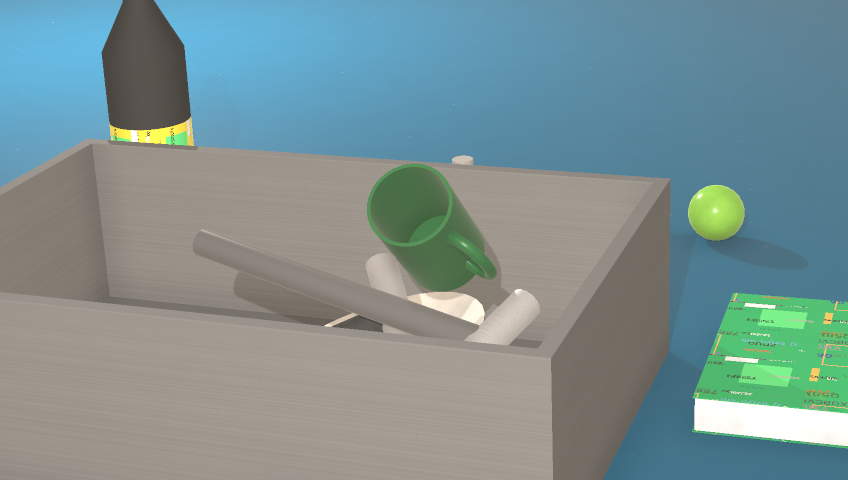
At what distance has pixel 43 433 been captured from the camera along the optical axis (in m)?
1.316

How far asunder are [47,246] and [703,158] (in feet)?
2.860

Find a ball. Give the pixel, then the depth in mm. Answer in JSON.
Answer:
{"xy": [716, 212], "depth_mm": 1780}

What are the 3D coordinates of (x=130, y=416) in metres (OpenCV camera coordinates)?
(-0.227, 0.136, 1.280)

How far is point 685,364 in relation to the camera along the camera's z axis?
1.520 m

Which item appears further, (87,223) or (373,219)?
(87,223)

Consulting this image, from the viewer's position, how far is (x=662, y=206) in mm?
1465

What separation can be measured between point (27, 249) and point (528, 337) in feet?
1.588

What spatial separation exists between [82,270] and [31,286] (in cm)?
9.2

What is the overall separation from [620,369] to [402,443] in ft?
0.772

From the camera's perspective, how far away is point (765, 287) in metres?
1.685

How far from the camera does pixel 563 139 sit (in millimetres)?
2192

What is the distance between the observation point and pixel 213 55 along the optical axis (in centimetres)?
271.1

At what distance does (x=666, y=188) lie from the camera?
1.475 metres

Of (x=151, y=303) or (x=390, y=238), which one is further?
(x=151, y=303)

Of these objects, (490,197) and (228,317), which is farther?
(490,197)

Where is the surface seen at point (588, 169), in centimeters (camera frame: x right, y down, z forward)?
(20.5, -8.8, 206.9)

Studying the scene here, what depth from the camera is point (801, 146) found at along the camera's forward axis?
2120 millimetres

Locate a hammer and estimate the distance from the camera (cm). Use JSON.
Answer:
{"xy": [367, 297], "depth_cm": 131.5}
